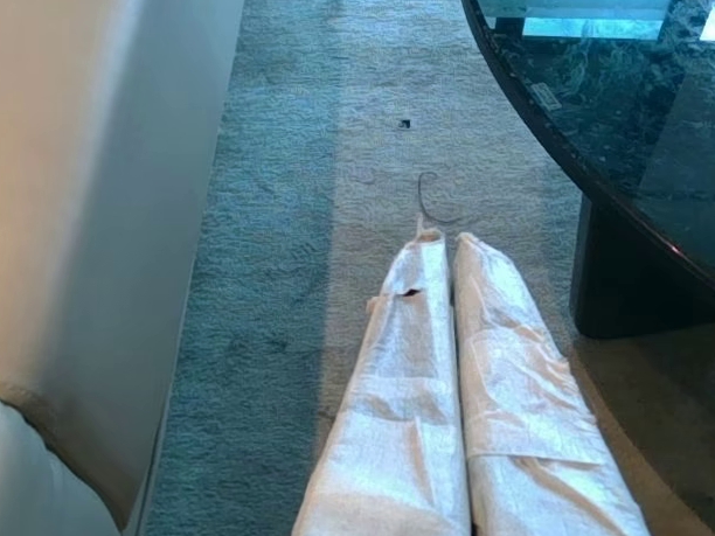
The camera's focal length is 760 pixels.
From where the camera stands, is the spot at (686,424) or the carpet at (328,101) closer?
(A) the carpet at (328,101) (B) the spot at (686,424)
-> (B) the spot at (686,424)
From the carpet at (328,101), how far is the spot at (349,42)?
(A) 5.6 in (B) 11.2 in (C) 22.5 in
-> (A) 5.6 in
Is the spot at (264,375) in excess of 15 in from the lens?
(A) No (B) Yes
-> (B) Yes
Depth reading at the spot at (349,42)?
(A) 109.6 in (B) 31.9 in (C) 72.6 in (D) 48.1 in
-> (D) 48.1 in
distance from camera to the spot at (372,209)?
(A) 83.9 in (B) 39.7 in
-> (B) 39.7 in
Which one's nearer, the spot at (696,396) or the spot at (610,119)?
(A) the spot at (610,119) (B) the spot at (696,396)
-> (A) the spot at (610,119)
